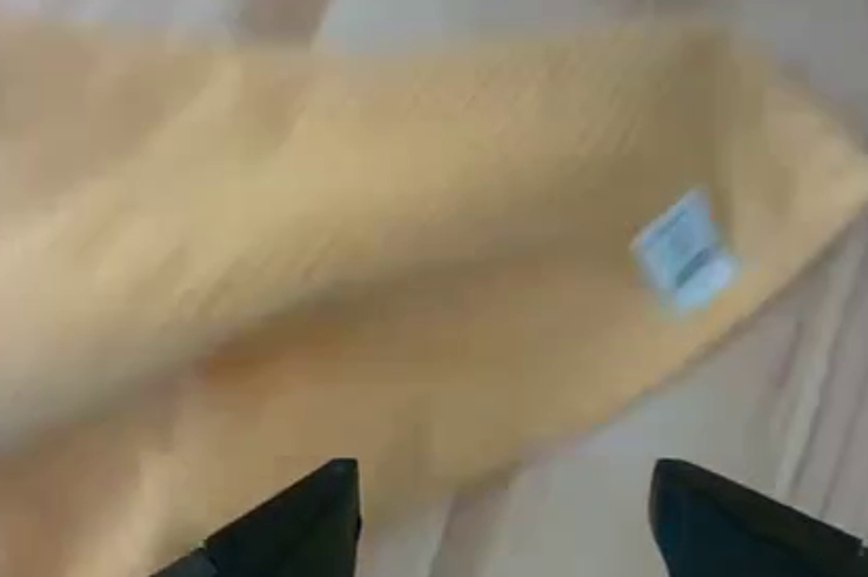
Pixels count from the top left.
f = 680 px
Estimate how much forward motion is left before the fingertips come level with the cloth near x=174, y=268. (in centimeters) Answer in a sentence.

Along the gripper's pointing direction, the cloth near x=174, y=268 lies ahead of the fingertips by 7.5 cm.

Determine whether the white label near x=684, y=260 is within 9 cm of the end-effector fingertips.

no

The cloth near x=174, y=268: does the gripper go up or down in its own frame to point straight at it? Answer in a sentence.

For pointing at the cloth near x=174, y=268, the required vertical shift in the gripper's frame is up.

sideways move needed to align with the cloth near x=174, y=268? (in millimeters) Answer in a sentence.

Centering the tool tip on the cloth near x=174, y=268 calls for a sideways translation of 80 mm left.

